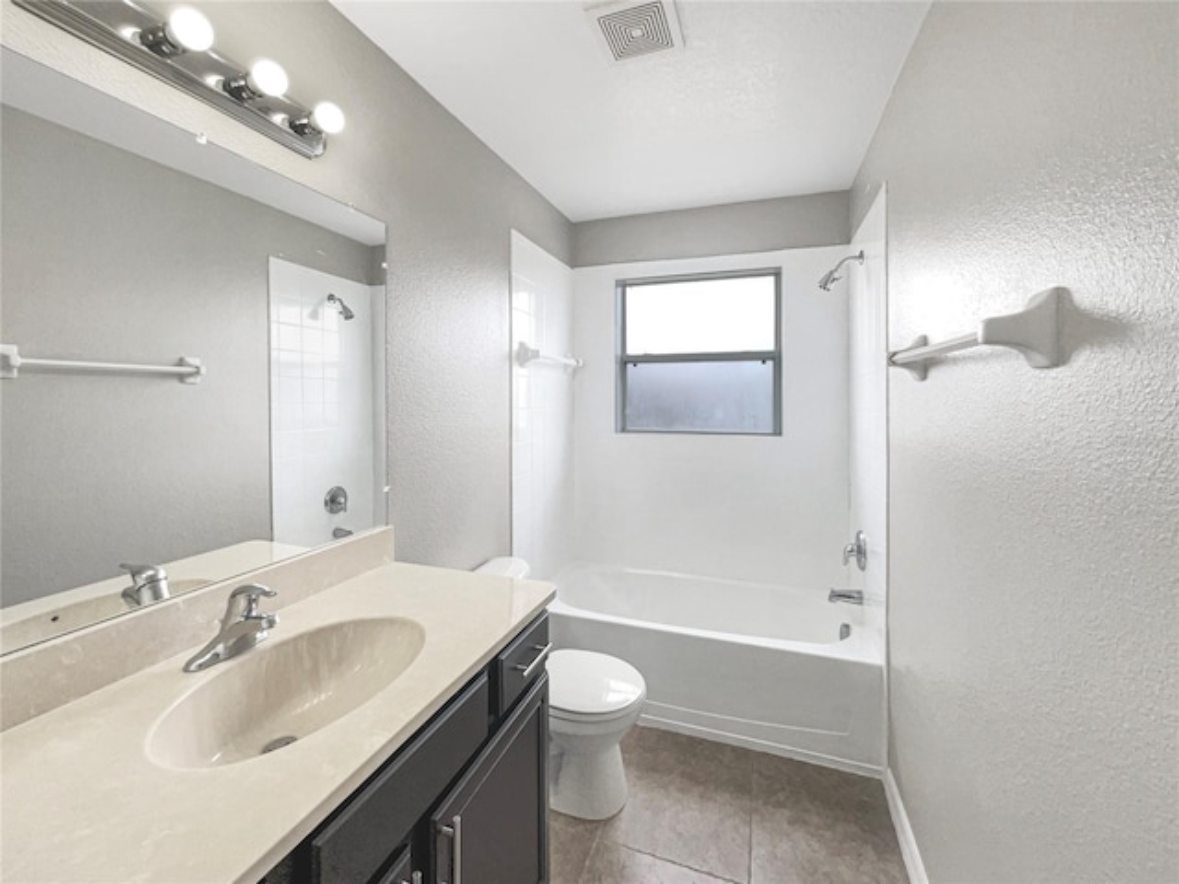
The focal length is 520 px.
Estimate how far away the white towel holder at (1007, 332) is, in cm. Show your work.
Edge pixels: (887, 362), (1066, 294)
Actual size ≈ 30.7 cm
Size in pixels = sqrt((1066 - 887)^2 + (362 - 294)^2) = 191 px
Distance = focal length * actual size / size in pixels = 520 * 30.7 / 191 = 83.6 cm
